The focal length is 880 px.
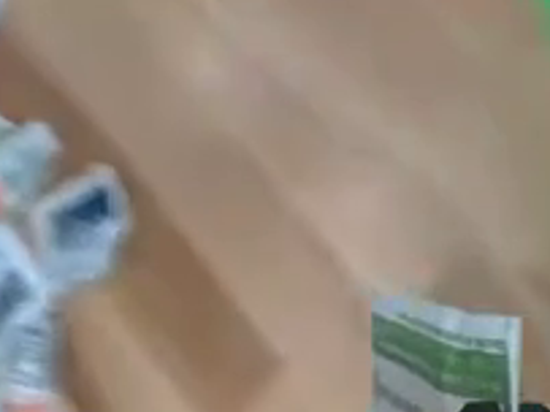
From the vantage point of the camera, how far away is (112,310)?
1.278 ft

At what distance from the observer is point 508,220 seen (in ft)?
1.000

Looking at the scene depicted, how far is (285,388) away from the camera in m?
0.334

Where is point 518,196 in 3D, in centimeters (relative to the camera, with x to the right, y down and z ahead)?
(8.7, -0.4, 30.5)

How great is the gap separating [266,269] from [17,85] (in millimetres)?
180

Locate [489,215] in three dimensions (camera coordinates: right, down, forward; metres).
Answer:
(0.078, 0.003, 0.309)

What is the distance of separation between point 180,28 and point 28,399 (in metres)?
0.177

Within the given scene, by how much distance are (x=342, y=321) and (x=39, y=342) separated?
5.87 inches

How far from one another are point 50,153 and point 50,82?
0.121 ft

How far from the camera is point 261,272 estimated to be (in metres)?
0.355

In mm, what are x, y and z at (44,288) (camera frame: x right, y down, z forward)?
(-100, 38, 411)

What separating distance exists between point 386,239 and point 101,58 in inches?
7.05

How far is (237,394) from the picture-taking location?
345mm

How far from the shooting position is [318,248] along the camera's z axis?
343 mm

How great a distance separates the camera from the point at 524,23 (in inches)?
12.68

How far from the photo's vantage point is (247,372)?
345mm

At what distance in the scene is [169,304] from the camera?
1.227 feet

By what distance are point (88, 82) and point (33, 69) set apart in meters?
0.038
